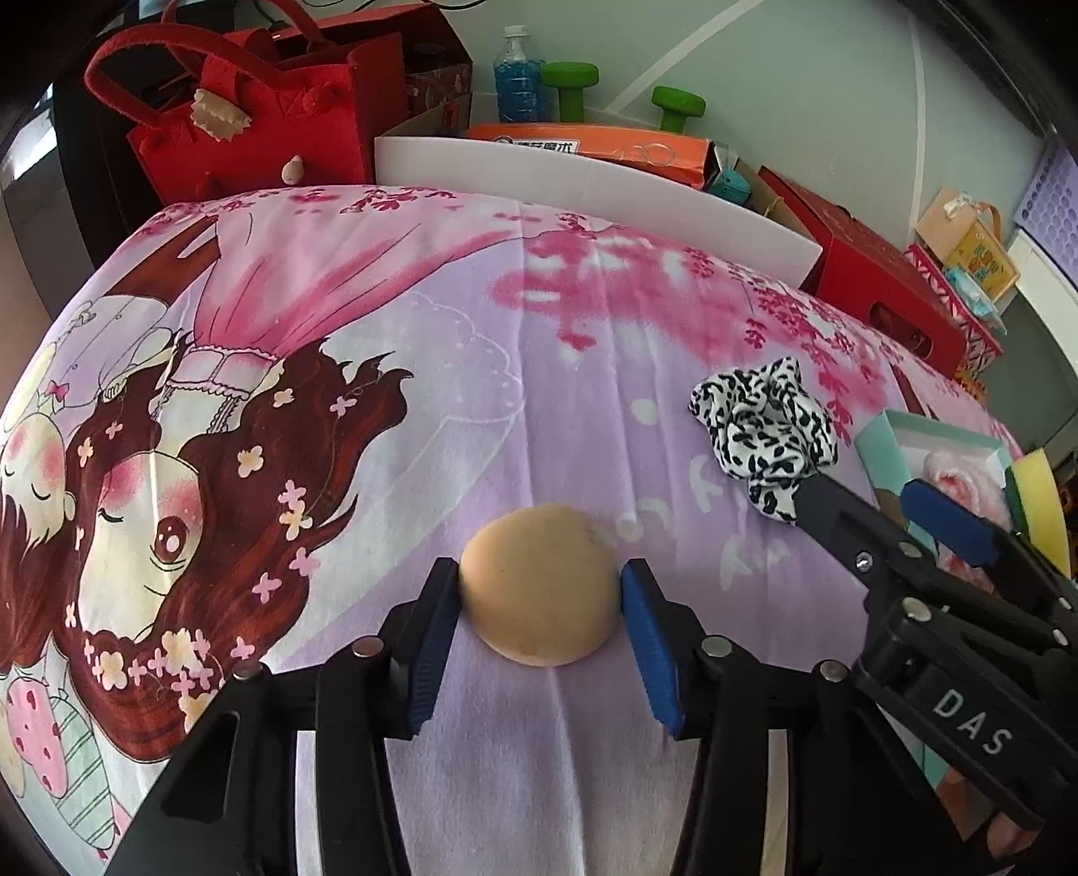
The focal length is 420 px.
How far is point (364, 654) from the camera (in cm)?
7.3
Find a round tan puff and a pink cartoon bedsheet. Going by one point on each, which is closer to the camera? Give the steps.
Round tan puff: at (539, 585), depth ≈ 10.9 cm
Pink cartoon bedsheet: at (417, 377), depth ≈ 16.1 cm
Compare the depths: 10.9 < 16.1
Answer: round tan puff
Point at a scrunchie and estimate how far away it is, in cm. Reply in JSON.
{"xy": [764, 430], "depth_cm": 14.6}
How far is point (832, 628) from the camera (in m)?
0.134
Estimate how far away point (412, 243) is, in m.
0.214
